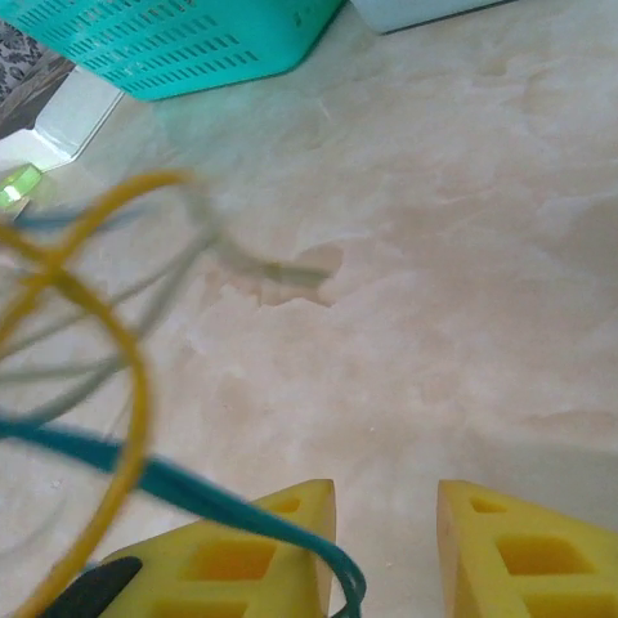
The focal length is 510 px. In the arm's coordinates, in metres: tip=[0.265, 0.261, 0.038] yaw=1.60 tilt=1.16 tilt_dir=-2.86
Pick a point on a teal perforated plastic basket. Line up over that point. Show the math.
Teal perforated plastic basket: at (157, 48)
Spot straight below the gripper: (453, 537)
Offset right in the picture ≈ -0.142 m
Offset up in the picture ≈ 0.282 m
Picture right, in the arm's axes = (cos(yaw), sin(yaw)) = (cos(1.60), sin(1.60)) = (-0.029, 1.000)
Picture up, in the arm's axes = (-sin(yaw), cos(yaw)) = (-1.000, -0.029)
Move = offset right * picture right + offset up * picture up = -0.142 * (-0.029, 1.000) + 0.282 * (-1.000, -0.029) = (-0.278, -0.150) m
New position = tip + move = (0.265, 0.261) + (-0.278, -0.150) = (-0.013, 0.111) m
Distance to move = sqrt((-0.278)^2 + (-0.150)^2) = 0.316 m
Lined up before the move (within 0.02 m)? 0.316 >= 0.02, so no
